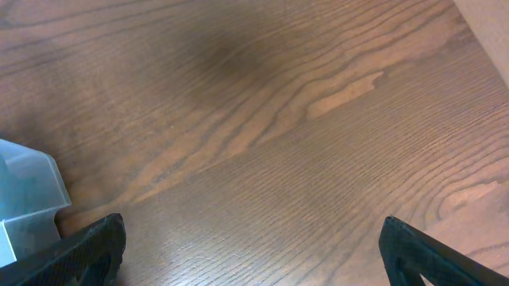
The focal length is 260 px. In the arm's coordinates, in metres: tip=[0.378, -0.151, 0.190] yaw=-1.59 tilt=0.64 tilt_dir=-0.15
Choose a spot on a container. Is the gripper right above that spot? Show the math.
Container: at (34, 195)
Where the gripper would land: (235, 209)
Offset right in the image ≈ -0.187 m
Offset up in the image ≈ 0.012 m
Image right, in the arm's axes = (cos(yaw), sin(yaw)) = (cos(-1.59), sin(-1.59)) = (-0.019, -1.000)
Image up, in the arm's axes = (-sin(yaw), cos(yaw)) = (1.000, -0.019)
Move = offset right * image right + offset up * image up = -0.187 * (-0.019, -1.000) + 0.012 * (1.000, -0.019) = (0.016, 0.187) m
Goal = tip + move = (0.378, -0.151) + (0.016, 0.187) = (0.394, 0.036) m
Distance to move = sqrt(0.016^2 + 0.187^2) = 0.188 m
Lined up (within 0.02 m)? 0.188 >= 0.02, so no
